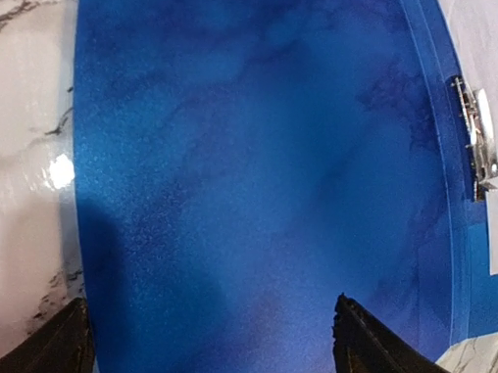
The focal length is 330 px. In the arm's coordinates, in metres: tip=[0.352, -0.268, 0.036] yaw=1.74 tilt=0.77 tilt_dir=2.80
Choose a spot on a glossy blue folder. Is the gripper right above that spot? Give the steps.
Glossy blue folder: at (271, 161)
Where the gripper would land: (189, 306)
Gap right in the image: about 0.036 m
Gap up in the image: about 0.057 m
Image right, in the arm's axes = (cos(yaw), sin(yaw)) = (cos(1.74), sin(1.74)) = (-0.168, 0.986)
Image up, in the arm's axes = (-sin(yaw), cos(yaw)) = (-0.986, -0.168)
Move = gap right * image right + gap up * image up = 0.036 * (-0.168, 0.986) + 0.057 * (-0.986, -0.168) = (-0.062, 0.026) m
Goal = tip + move = (0.352, -0.268) + (-0.062, 0.026) = (0.290, -0.242) m
Length of the move = sqrt((-0.062)^2 + 0.026^2) = 0.067 m
Lined up (within 0.02 m)? 0.067 >= 0.02, so no
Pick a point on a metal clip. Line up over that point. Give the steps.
Metal clip: at (484, 151)
Where the gripper would land: (189, 306)
Gap right in the image: about 0.232 m
Gap up in the image: about 0.075 m
Image right, in the arm's axes = (cos(yaw), sin(yaw)) = (cos(1.74), sin(1.74)) = (-0.168, 0.986)
Image up, in the arm's axes = (-sin(yaw), cos(yaw)) = (-0.986, -0.168)
Move = gap right * image right + gap up * image up = 0.232 * (-0.168, 0.986) + 0.075 * (-0.986, -0.168) = (-0.113, 0.216) m
Goal = tip + move = (0.352, -0.268) + (-0.113, 0.216) = (0.239, -0.052) m
Length of the move = sqrt((-0.113)^2 + 0.216^2) = 0.244 m
Lined up already (within 0.02 m)? 0.244 >= 0.02, so no
